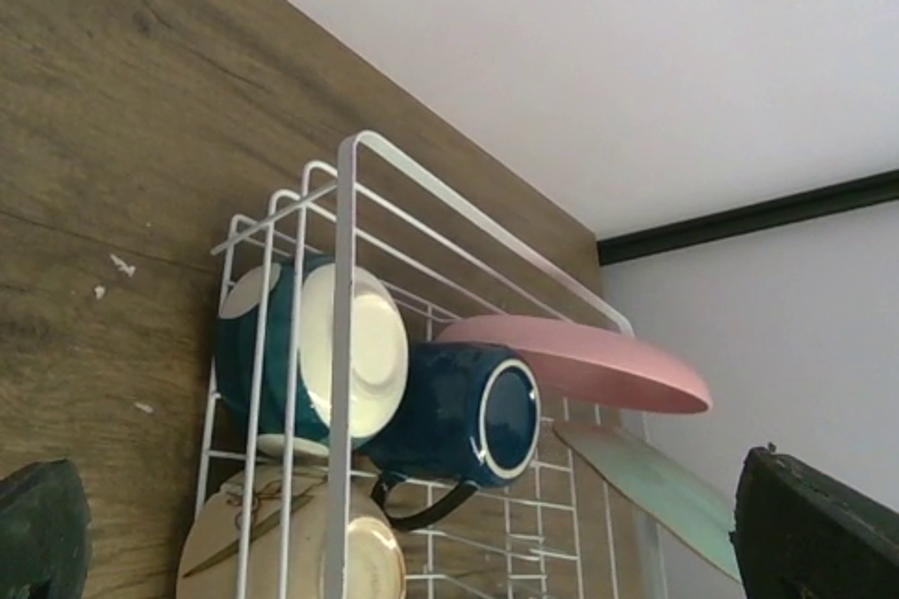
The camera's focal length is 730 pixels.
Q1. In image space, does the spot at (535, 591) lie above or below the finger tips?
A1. below

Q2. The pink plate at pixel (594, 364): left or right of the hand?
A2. right

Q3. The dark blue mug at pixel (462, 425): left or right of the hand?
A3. right

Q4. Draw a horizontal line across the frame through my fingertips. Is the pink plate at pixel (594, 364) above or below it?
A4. above

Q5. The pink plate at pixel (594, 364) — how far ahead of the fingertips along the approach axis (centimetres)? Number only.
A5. 29.9

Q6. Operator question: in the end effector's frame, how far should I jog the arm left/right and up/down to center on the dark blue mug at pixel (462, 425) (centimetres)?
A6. 3.1 to the right / 19.7 down

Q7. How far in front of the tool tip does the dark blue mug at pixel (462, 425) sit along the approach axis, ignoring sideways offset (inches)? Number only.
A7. 10.0

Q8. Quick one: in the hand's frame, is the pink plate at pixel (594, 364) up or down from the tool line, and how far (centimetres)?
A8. 18.6 down

